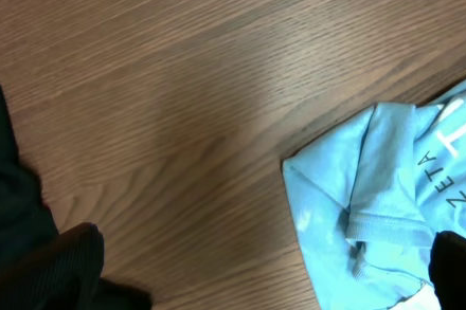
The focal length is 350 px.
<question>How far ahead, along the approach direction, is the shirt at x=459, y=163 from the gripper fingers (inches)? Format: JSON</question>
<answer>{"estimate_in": 7.1}</answer>
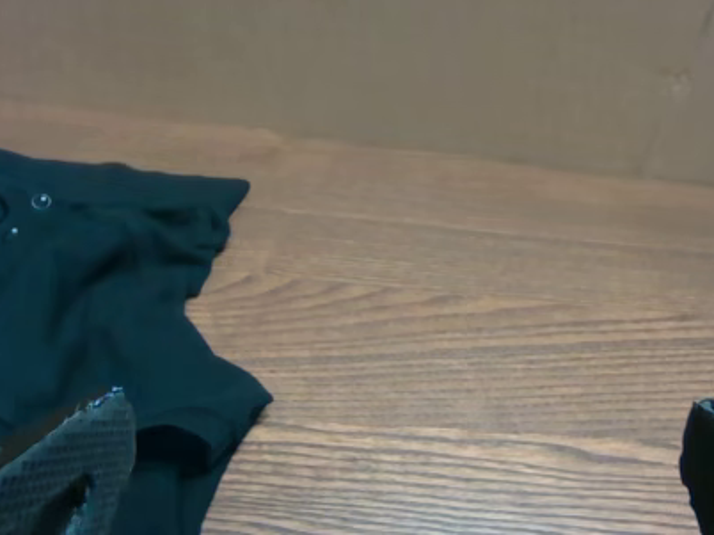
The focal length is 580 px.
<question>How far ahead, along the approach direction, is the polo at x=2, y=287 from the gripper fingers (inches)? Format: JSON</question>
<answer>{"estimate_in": 7.8}</answer>
